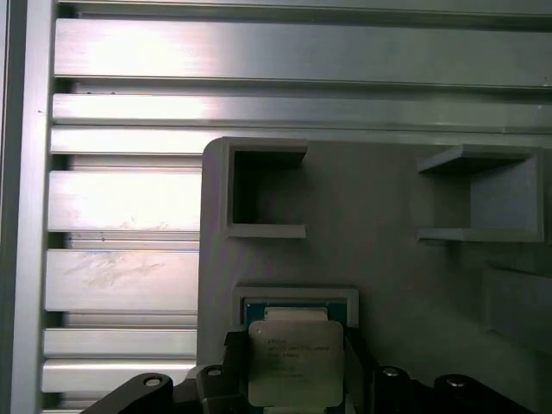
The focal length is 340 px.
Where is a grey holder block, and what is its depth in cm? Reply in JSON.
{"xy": [495, 181], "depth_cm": 15.3}
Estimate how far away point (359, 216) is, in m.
0.169
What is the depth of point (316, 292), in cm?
15.7
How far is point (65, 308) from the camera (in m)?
0.171
